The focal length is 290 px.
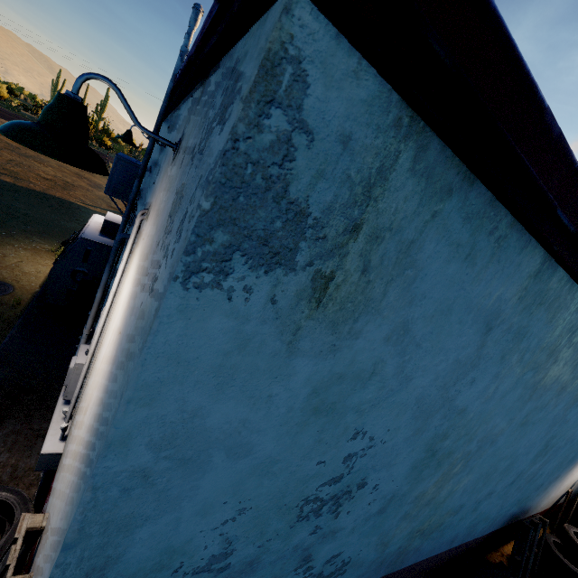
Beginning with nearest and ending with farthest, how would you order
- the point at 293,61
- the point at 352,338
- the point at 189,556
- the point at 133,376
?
the point at 293,61 → the point at 133,376 → the point at 352,338 → the point at 189,556

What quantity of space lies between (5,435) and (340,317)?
426cm

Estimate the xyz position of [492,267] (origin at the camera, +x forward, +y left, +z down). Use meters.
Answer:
(1.38, -0.97, -0.10)

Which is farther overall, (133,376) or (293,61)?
(133,376)

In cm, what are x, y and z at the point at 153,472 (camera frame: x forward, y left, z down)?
(105, 49, 67)

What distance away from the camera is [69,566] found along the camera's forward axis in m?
1.08

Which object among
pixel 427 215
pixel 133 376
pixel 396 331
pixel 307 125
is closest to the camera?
pixel 307 125

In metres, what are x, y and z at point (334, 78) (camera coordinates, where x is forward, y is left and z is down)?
(0.73, -0.12, -0.53)

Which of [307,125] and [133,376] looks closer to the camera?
[307,125]

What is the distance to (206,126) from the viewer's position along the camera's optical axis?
104 centimetres

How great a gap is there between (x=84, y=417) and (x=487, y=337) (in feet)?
7.90

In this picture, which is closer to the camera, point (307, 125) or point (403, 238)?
point (307, 125)

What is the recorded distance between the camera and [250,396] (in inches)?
42.8

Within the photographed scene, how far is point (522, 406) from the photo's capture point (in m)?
2.42

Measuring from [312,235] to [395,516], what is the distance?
2535 mm

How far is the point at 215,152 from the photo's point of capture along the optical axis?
786mm

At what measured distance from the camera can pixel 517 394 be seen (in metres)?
2.24

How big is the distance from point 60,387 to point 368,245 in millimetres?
4897

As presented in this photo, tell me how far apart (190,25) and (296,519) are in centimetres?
416

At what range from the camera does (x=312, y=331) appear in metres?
1.08

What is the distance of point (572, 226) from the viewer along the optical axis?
4.41ft

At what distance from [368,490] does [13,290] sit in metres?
7.06

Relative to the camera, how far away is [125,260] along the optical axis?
6.85 feet
